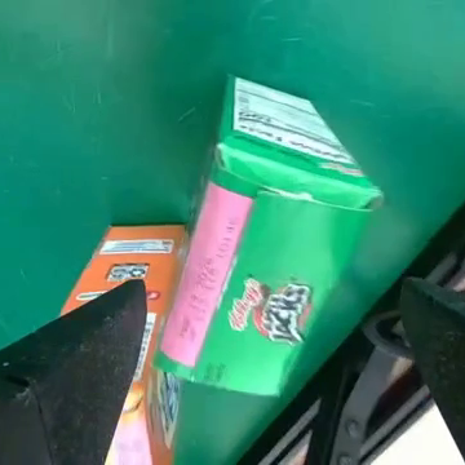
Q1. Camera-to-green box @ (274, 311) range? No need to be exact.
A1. 11 cm

